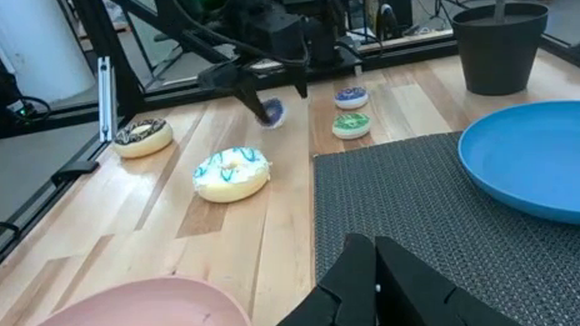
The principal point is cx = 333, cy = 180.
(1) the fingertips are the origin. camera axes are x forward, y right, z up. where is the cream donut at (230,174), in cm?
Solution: (31.8, -11.7, 2.8)
